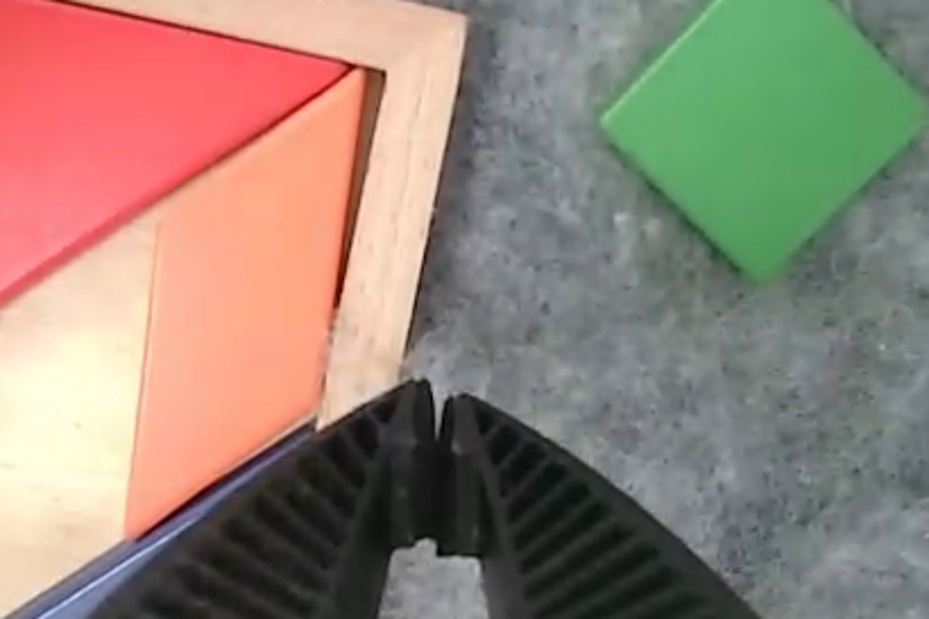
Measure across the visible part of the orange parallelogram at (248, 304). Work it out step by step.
Actual size ≈ 2.5 cm
Opposite edges: (153, 290), (332, 317)
Apparent size = √((332 − 153)² + (317 − 290)²) = 181 px
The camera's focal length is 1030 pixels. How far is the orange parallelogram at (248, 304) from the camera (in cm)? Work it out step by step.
Distance from the camera = focal length × actual size ÷ apparent size = 1030 × 2.5 ÷ 181 = 14.2 cm
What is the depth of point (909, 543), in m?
0.168
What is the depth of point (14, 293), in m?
0.145
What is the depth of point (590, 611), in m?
0.092
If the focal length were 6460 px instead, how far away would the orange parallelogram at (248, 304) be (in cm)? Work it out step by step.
Distance from the camera = focal length × actual size ÷ apparent size = 6460 × 2.5 ÷ 181 = 89.2 cm
